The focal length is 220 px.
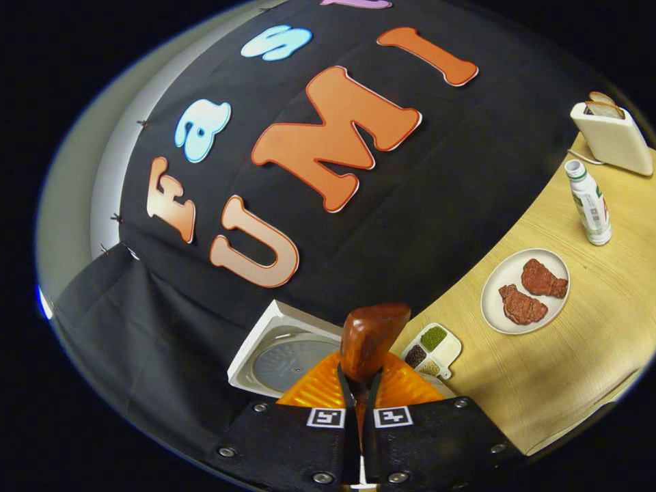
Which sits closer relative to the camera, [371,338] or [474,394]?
[371,338]

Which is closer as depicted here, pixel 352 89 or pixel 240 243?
pixel 352 89

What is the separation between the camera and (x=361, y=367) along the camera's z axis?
0.312ft

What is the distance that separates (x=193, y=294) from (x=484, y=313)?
1.063 m

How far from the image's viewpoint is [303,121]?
43.8 cm

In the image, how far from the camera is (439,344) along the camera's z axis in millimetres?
412

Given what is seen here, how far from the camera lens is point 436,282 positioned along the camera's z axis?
1.873 ft

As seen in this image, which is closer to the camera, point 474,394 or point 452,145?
point 474,394

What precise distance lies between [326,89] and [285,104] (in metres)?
0.109

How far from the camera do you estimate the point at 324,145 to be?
45.8 cm

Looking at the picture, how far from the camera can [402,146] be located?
17.00 inches

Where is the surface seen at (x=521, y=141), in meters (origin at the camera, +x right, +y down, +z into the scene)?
(0.499, -0.333, 0.336)

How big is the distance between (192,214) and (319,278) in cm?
48.2

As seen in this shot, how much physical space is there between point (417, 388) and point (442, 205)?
502mm

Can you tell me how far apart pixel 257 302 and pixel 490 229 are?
2.661 ft

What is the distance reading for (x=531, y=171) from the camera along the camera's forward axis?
36.5cm

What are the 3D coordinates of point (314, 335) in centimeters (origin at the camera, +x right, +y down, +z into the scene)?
(-2.1, 13.8, 27.5)

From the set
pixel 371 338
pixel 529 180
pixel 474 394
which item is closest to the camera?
pixel 371 338

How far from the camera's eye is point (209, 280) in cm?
77.6

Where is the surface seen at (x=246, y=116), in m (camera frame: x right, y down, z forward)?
(-0.229, -0.383, 0.448)

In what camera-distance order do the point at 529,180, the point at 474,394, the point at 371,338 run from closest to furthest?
the point at 371,338 < the point at 474,394 < the point at 529,180

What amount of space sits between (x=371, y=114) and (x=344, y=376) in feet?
1.745

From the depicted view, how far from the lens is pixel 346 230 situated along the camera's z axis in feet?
1.793
